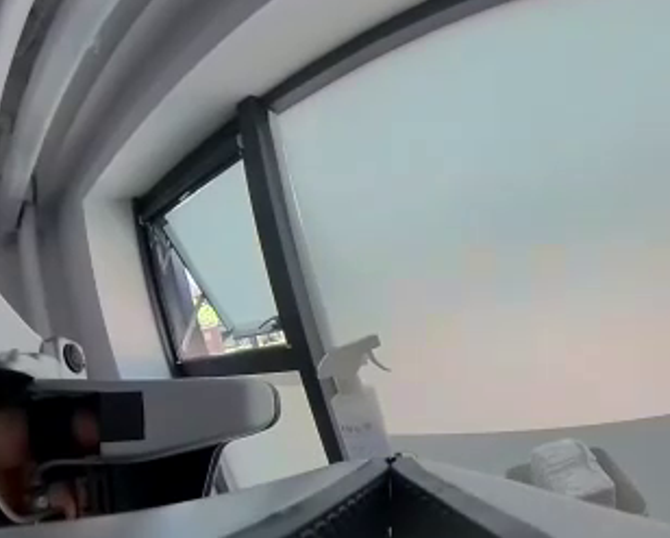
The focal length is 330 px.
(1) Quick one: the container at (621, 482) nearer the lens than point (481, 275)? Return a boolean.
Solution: true
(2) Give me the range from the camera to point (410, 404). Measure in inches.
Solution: around 38.0 inches
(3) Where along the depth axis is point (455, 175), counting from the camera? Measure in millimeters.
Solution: around 829 millimeters
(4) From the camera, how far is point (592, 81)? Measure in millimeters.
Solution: around 606 millimeters
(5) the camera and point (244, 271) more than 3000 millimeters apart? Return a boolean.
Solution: false
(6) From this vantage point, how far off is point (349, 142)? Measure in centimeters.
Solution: around 100.3 centimeters
